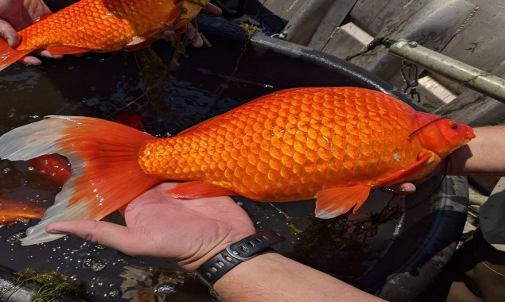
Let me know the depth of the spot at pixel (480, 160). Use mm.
That's 546 millimeters.
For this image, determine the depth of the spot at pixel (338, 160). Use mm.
Close to 470 millimeters.
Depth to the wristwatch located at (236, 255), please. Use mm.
449 millimeters from the camera.
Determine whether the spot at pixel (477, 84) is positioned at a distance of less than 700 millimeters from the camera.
Yes
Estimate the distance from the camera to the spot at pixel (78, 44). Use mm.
608 millimeters or so.
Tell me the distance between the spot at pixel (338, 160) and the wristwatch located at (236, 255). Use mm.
Somewhere around 111 millimeters.
